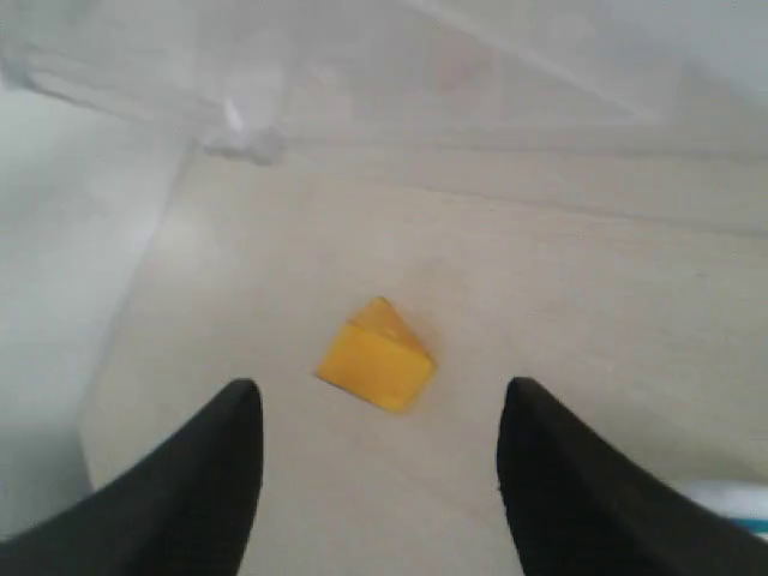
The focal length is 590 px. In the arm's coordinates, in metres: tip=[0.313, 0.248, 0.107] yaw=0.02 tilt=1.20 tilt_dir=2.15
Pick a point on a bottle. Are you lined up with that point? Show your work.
Bottle: pixel (735, 498)
Where the gripper would land if lowered vertically: (686, 494)
Offset right in the image ≈ 0.014 m
Offset up in the image ≈ -0.003 m
Image right, in the arm's axes = (cos(yaw), sin(yaw)) = (cos(0.02), sin(0.02)) = (1.000, 0.020)
Image up, in the arm's axes = (-sin(yaw), cos(yaw)) = (-0.020, 1.000)
Move = offset right × image right + offset up × image up = 0.014 × (1.000, 0.020) + (-0.003) × (-0.020, 1.000) = (0.014, -0.003) m
Target = tip + move = (0.313, 0.248) + (0.014, -0.003) = (0.327, 0.245) m
Distance to move = √(0.014² + (-0.003)²) = 0.014 m
Lined up (within 0.02 m)? 0.014 < 0.02, so yes
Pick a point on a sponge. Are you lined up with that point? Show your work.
Sponge: pixel (376, 358)
Where the gripper would land if lowered vertically: (686, 494)
Offset right in the image ≈ -0.116 m
Offset up in the image ≈ 0.072 m
Image right, in the arm's axes = (cos(yaw), sin(yaw)) = (cos(0.02), sin(0.02)) = (1.000, 0.020)
Image up, in the arm's axes = (-sin(yaw), cos(yaw)) = (-0.020, 1.000)
Move = offset right × image right + offset up × image up = -0.116 × (1.000, 0.020) + 0.072 × (-0.020, 1.000) = (-0.117, 0.070) m
Target = tip + move = (0.313, 0.248) + (-0.117, 0.070) = (0.196, 0.318) m
Distance to move = √((-0.117)² + 0.070²) = 0.136 m
Lined up (within 0.02 m)? 0.136 ≥ 0.02, so no
